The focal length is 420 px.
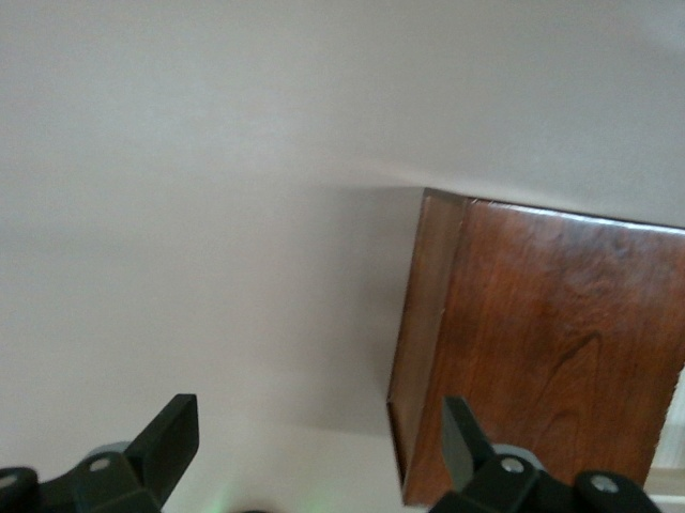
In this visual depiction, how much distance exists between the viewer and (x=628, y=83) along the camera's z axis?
56.4 cm

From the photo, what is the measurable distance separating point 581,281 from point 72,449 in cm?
80.3

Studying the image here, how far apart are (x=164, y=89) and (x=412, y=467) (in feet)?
1.900

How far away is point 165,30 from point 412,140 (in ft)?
1.206

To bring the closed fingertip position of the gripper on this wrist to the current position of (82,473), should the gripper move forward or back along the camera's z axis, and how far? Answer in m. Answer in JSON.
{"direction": "back", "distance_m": 0.060}

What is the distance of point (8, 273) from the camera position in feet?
2.054

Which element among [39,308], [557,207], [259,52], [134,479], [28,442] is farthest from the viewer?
[28,442]

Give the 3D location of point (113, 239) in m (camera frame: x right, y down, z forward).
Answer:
(-0.346, -0.032, 0.615)

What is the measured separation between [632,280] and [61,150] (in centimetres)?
73.4

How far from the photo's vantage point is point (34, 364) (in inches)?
25.90

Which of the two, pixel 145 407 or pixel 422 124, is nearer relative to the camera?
pixel 422 124

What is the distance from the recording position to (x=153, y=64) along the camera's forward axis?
56.4cm

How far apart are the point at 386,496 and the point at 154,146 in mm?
672

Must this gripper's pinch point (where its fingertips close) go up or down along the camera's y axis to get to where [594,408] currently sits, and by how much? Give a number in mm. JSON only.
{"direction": "down", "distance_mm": 93}

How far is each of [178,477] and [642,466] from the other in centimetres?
51.0

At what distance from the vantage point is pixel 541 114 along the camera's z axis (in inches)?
22.60

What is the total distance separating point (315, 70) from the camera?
1.853 feet

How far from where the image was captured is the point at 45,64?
0.564 meters

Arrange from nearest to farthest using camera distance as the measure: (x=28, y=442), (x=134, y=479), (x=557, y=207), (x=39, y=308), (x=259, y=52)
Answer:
(x=134, y=479), (x=259, y=52), (x=557, y=207), (x=39, y=308), (x=28, y=442)

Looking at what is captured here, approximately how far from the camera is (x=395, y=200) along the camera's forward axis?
601 mm

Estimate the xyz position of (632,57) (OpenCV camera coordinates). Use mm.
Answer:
(388, -277, 558)

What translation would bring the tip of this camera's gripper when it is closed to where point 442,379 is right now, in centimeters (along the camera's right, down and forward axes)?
(11.0, 6.0, 26.2)

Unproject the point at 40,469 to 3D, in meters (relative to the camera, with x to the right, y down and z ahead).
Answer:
(-0.515, 0.352, 0.694)

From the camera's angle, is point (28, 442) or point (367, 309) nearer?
point (367, 309)

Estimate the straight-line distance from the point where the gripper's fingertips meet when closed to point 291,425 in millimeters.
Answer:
560

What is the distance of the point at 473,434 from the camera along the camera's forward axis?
0.391ft

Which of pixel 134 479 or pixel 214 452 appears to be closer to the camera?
pixel 134 479
